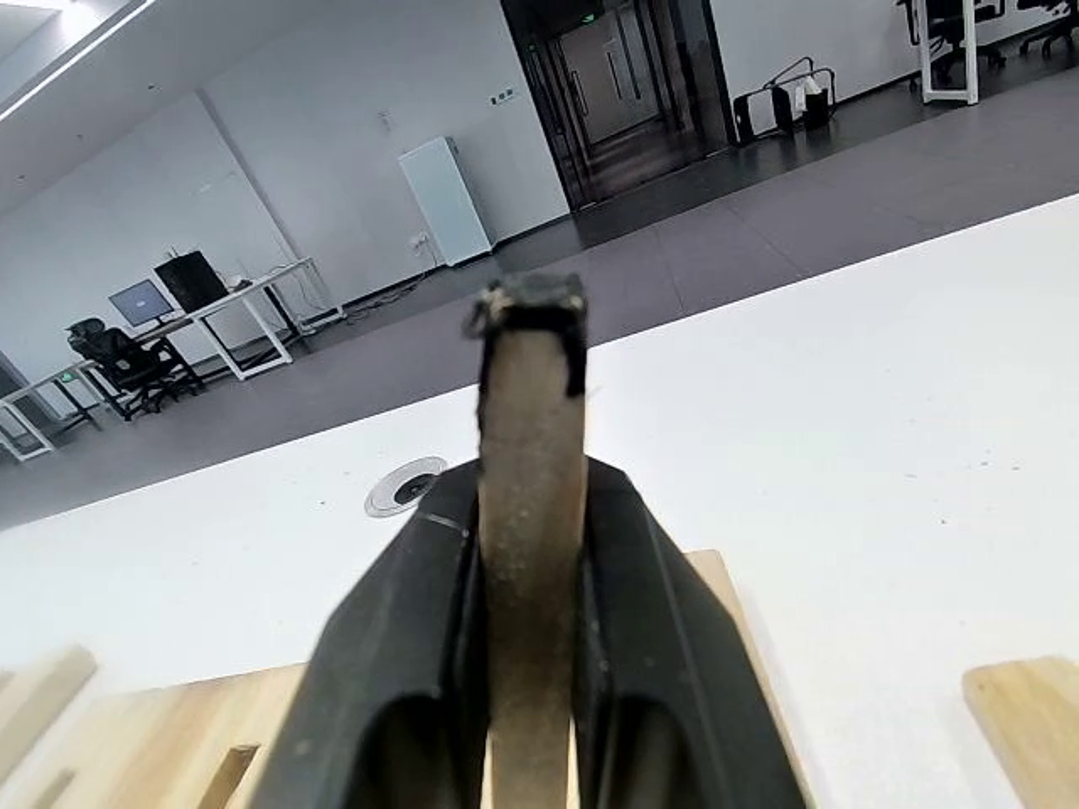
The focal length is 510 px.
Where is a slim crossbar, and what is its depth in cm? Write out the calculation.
Position in the image: (535, 423)
Endpoints: (480, 541), (583, 540)
Apparent span = sqrt((583 - 480)^2 + (541 - 540)^2) = 103 px
Actual span ≈ 1.3 cm
Distance = focal length * actual span / apparent span = 510 * 1.3 / 103 = 6.4 cm
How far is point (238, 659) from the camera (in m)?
0.24
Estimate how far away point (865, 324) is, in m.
0.28
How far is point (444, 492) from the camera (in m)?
0.07
